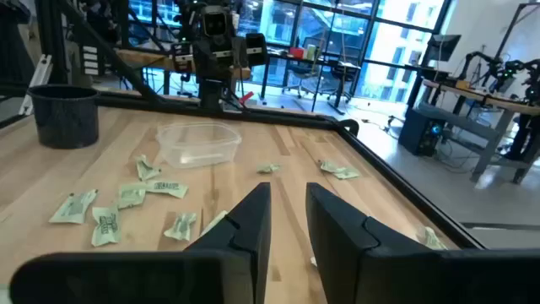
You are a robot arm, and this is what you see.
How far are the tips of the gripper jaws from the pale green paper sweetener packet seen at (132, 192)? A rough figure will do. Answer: Around 33 centimeters
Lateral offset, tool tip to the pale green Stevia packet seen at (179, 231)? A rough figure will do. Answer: Left: 11 centimeters
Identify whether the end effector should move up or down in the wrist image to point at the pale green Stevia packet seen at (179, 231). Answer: Down
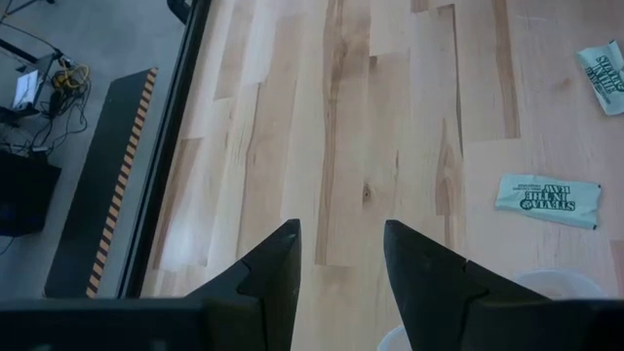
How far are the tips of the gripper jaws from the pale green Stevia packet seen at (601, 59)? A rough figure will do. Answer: Around 27 centimeters
